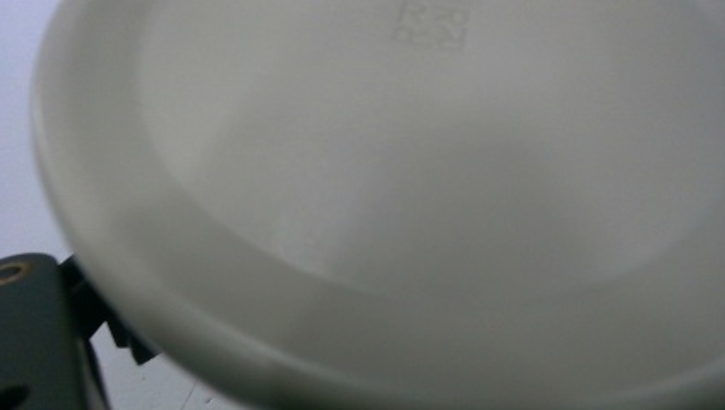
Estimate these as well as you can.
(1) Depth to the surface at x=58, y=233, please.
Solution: The surface at x=58, y=233 sits about 7.4 inches away.
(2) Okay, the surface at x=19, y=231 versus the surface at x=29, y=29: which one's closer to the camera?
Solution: The surface at x=19, y=231 is nearer.
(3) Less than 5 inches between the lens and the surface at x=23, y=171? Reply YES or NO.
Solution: NO.
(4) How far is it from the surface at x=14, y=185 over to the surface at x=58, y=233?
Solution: About 1.7 inches apart.
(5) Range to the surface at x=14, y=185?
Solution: 7.9 inches from the camera.
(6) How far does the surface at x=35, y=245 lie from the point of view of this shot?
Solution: That's 7.3 inches.
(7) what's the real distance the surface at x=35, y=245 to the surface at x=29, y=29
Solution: Around 7.1 inches, point to point.
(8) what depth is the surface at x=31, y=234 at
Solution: The surface at x=31, y=234 sits about 7.4 inches away.
